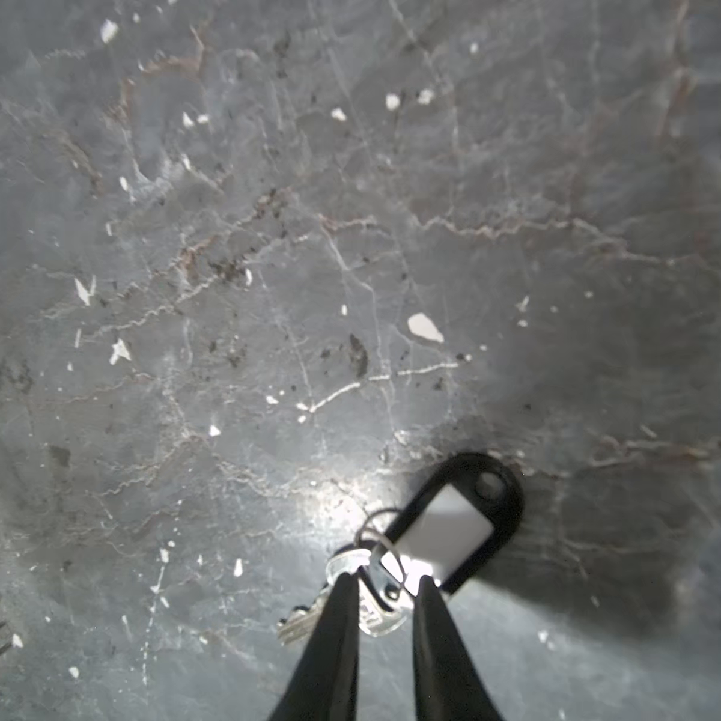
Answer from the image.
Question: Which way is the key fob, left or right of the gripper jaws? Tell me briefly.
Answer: Going by the photo, right.

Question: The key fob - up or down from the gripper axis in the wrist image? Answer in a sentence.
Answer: The answer is up.

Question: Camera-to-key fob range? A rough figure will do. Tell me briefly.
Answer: Roughly 10 cm.

